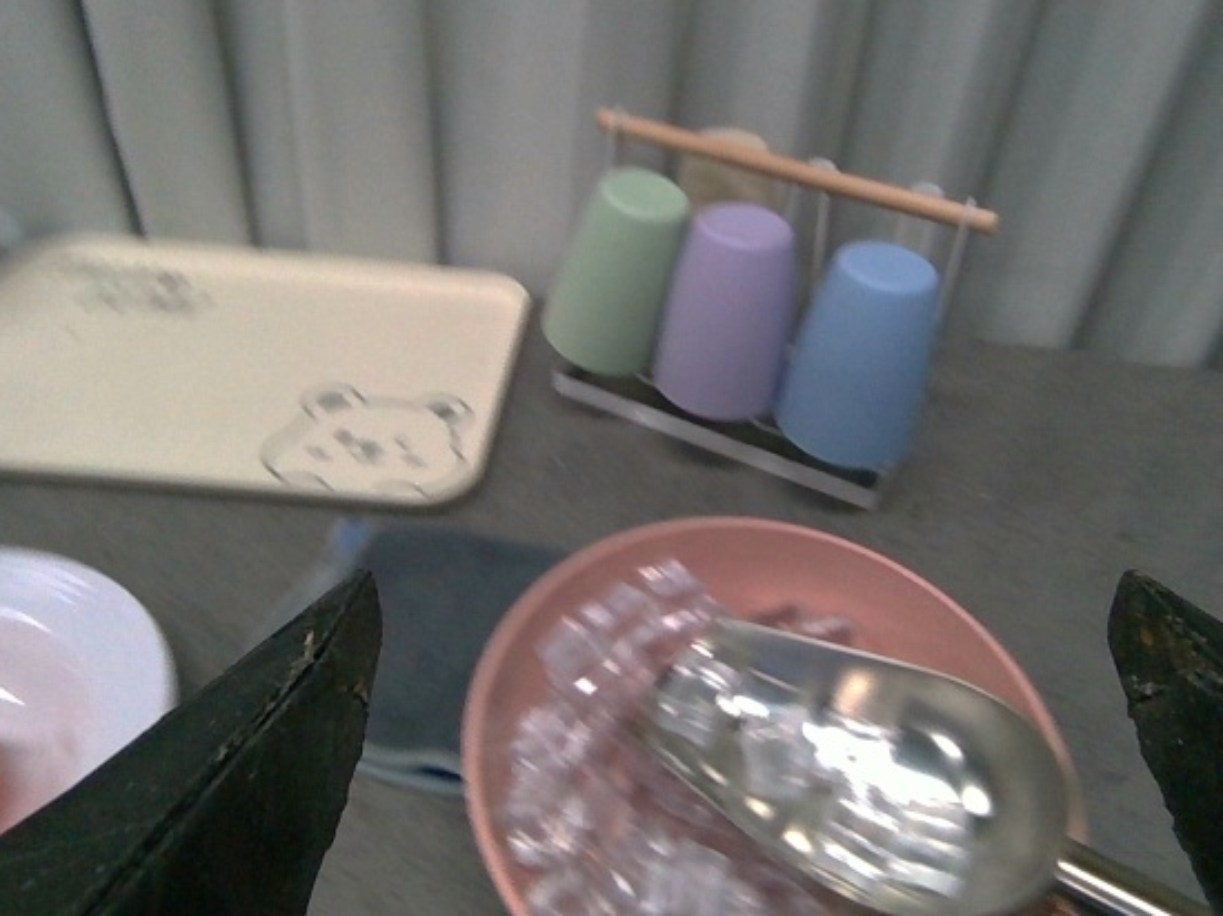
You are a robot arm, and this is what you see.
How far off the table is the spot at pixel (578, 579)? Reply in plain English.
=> It's 9.6 centimetres up.
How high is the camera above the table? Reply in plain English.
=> The camera is at 34.8 centimetres.
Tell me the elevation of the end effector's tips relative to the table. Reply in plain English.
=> The drop is 27.5 centimetres.
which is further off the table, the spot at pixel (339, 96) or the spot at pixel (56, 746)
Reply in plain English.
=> It's the spot at pixel (339, 96).
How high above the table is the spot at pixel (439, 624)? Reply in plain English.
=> It's 1.8 centimetres up.
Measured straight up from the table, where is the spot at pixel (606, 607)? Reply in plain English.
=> It's 8.3 centimetres up.
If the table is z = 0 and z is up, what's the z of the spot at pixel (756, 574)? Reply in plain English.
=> It's 8.3 centimetres up.
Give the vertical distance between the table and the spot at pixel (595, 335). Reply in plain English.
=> Its height is 8.0 centimetres.
